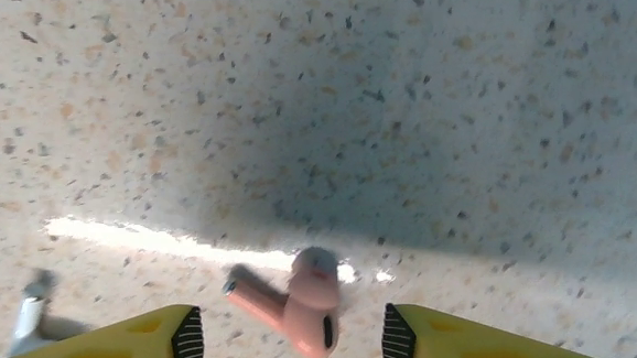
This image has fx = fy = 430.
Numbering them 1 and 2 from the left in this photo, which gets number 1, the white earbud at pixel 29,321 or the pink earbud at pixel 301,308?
the white earbud

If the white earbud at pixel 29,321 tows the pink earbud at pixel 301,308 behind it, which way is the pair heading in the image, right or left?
left

